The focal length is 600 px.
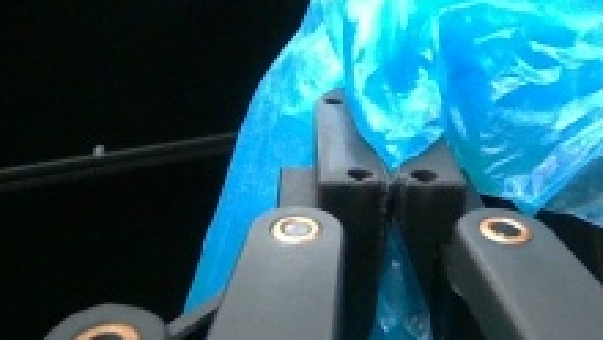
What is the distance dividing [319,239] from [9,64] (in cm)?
111.6

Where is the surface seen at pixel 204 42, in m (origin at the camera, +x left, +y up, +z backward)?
(0.207, 0.272, -1.250)

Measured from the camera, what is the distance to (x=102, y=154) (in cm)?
113.7

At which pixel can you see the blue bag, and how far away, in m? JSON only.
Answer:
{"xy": [563, 28], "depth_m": 0.102}

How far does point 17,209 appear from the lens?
3.485 ft

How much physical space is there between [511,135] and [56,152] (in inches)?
43.83

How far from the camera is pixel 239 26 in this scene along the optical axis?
51.02 inches

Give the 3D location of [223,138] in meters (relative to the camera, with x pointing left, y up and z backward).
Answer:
(0.164, 0.068, -1.262)

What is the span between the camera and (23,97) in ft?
3.482

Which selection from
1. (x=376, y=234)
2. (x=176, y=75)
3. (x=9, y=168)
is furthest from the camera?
(x=176, y=75)

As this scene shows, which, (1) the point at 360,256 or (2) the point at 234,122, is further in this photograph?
(2) the point at 234,122

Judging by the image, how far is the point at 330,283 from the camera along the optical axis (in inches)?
2.54

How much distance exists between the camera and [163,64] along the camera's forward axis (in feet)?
3.943

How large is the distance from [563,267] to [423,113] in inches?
1.44

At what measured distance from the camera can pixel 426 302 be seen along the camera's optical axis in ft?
0.290

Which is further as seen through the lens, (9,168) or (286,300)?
(9,168)

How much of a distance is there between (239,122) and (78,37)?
1.249 ft

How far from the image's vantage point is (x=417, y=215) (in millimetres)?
83
